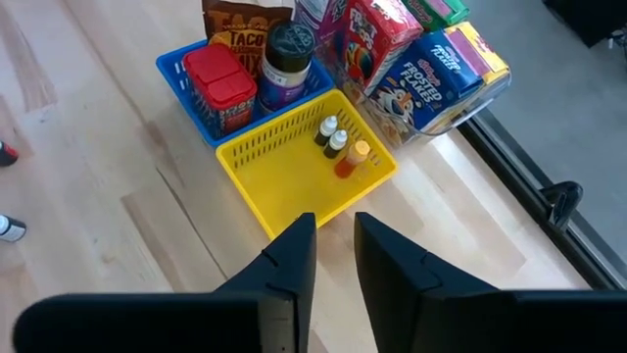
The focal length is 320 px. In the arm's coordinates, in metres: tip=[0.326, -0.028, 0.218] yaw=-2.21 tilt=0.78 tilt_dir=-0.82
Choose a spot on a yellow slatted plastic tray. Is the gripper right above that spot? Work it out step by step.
Yellow slatted plastic tray: at (293, 191)
Going straight down, the gripper lands at: (283, 282)
Gap right in the picture ≈ 0.007 m
Gap up in the picture ≈ 0.096 m
Picture right, in the arm's axes = (cos(yaw), sin(yaw)) = (cos(-2.21), sin(-2.21)) = (-0.597, -0.803)
Picture up, in the arm's axes = (-sin(yaw), cos(yaw)) = (0.803, -0.597)
Move = gap right × picture right + gap up × picture up = 0.007 × (-0.597, -0.803) + 0.096 × (0.803, -0.597) = (0.073, -0.063) m
New position = tip + move = (0.326, -0.028) + (0.073, -0.063) = (0.399, -0.091) m
Length of the move = √(0.073² + (-0.063)²) = 0.096 m
Lined up (within 0.02 m)? 0.096 ≥ 0.02, so no
